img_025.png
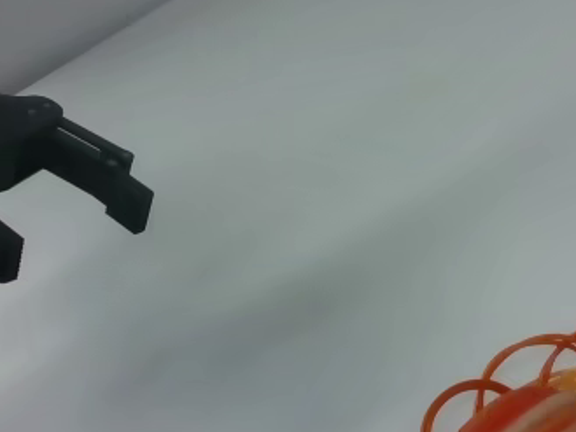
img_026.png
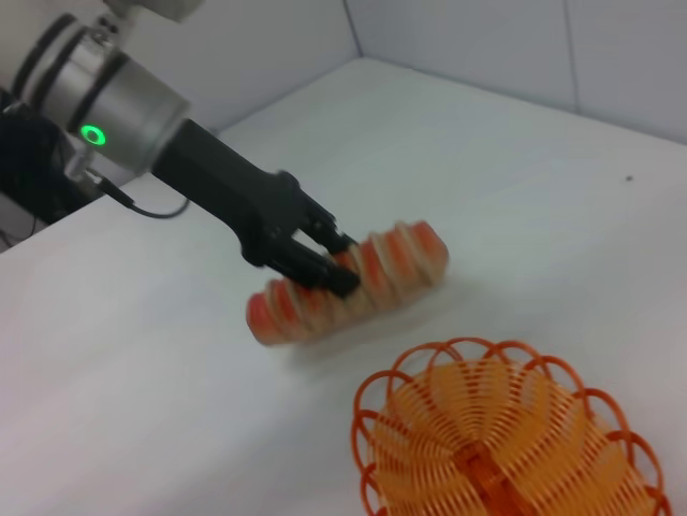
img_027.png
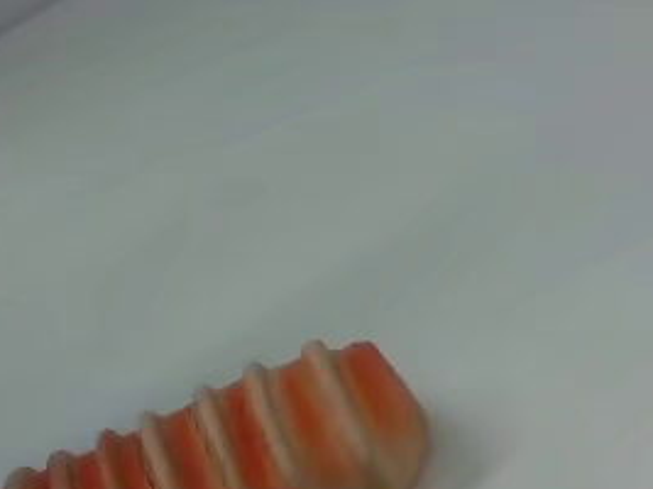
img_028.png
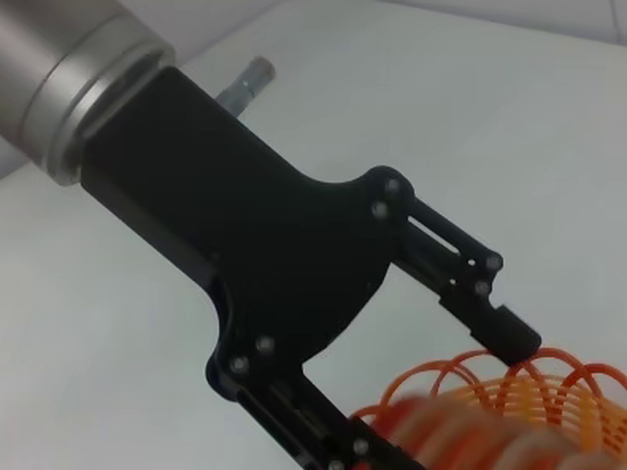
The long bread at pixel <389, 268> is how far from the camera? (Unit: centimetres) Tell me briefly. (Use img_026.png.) Roughly 43.3cm.
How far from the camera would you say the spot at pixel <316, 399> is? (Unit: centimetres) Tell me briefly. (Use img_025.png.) 45.7cm or so.
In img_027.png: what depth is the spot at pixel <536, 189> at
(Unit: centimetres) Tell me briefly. 54.3cm.
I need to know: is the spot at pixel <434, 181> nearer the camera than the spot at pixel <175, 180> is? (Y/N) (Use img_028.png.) N
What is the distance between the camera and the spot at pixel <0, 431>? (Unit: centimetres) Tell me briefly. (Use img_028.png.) About 56.0cm.
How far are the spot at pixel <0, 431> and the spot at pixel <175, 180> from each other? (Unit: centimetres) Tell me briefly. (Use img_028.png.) ~37.0cm
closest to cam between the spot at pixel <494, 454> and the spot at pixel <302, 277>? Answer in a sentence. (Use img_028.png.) The spot at pixel <302, 277> is the nearer one.
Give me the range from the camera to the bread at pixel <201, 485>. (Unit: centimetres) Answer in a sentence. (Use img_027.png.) The camera is 41.7cm from the bread at pixel <201, 485>.
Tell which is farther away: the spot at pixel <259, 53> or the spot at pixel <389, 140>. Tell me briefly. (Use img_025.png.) Probably the spot at pixel <259, 53>.
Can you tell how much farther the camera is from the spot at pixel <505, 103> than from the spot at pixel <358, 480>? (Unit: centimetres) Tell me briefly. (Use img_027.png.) 18.6cm behind.
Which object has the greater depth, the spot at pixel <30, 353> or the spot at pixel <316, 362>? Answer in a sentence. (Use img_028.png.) It would be the spot at pixel <30, 353>.
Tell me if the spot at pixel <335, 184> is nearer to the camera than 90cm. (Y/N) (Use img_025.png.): Y
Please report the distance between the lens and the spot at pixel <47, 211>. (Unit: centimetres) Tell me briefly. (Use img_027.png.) 67.9cm.
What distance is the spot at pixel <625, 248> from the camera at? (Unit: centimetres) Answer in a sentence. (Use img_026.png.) That's 44.4cm.
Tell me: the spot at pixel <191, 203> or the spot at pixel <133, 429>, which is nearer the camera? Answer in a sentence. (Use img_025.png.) It looks like the spot at pixel <133, 429> is nearer.
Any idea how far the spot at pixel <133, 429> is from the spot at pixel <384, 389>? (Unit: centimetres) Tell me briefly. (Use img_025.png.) Somewhere around 12.4cm.
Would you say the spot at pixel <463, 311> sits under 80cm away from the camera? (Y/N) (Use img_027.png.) Y
